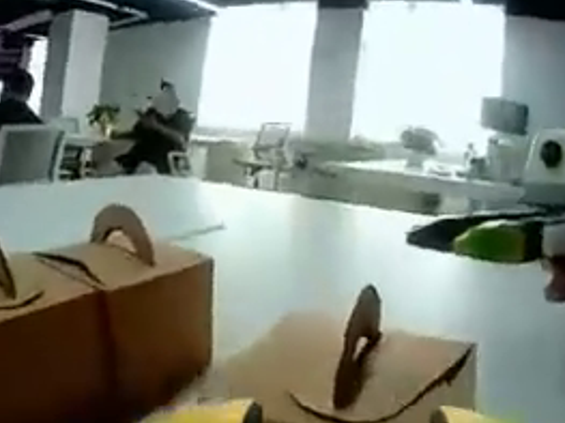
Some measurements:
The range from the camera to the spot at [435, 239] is 0.287 meters.
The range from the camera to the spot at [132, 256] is 0.285 meters.
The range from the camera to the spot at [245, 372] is 0.168 meters.
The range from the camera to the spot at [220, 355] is 0.337 meters.
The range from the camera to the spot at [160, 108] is 3.358 meters.
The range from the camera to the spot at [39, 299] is 0.206 meters.
